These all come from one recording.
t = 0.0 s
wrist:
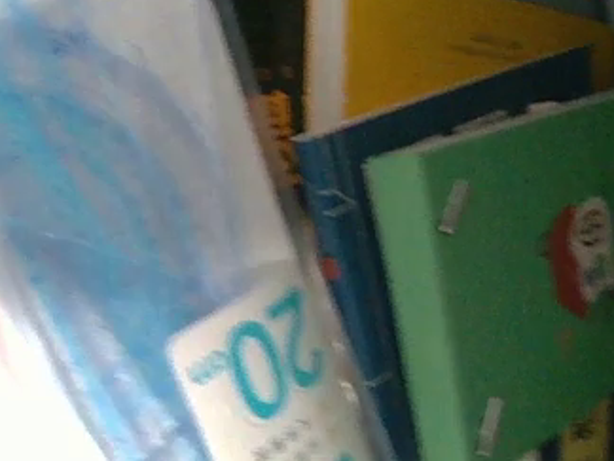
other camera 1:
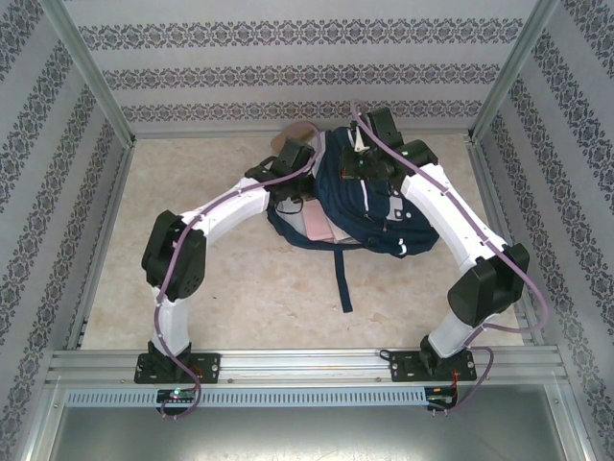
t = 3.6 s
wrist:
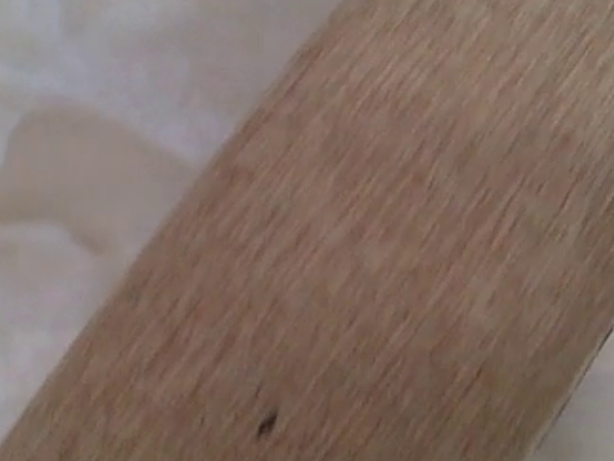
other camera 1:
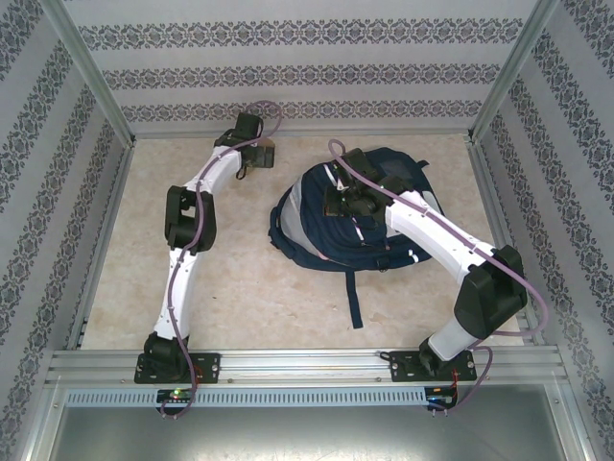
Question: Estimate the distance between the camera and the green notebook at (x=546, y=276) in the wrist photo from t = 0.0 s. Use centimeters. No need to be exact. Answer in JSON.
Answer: {"value_cm": 21}

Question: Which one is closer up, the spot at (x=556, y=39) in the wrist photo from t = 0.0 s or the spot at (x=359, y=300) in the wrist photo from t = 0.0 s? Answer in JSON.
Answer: {"value": "spot at (x=359, y=300) in the wrist photo from t = 0.0 s"}

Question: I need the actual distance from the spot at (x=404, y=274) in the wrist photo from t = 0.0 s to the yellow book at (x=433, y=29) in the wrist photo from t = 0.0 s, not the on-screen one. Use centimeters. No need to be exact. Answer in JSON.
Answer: {"value_cm": 7}

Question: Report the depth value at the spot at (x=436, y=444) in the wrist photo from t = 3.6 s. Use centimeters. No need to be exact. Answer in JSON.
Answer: {"value_cm": 9}

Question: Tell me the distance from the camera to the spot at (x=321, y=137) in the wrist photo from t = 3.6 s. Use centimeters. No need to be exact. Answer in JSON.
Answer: {"value_cm": 11}

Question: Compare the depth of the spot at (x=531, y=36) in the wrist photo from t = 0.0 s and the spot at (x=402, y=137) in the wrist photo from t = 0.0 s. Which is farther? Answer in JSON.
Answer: {"value": "spot at (x=531, y=36) in the wrist photo from t = 0.0 s"}

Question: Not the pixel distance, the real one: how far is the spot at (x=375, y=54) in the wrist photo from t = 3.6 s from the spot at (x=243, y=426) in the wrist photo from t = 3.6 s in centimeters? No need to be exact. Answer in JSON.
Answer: {"value_cm": 6}

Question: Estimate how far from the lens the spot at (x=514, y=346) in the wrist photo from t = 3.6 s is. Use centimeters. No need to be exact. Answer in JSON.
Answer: {"value_cm": 10}

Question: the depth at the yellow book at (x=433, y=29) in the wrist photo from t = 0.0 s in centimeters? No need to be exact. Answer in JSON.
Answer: {"value_cm": 22}

